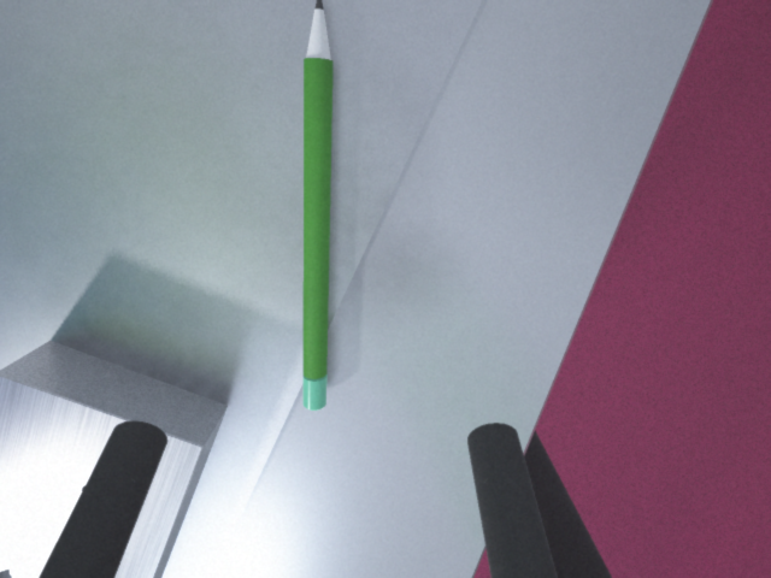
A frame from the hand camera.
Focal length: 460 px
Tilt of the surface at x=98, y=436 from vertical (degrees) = 90 deg
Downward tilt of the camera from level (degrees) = 72 deg
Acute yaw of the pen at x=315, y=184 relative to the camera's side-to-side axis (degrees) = 87 deg
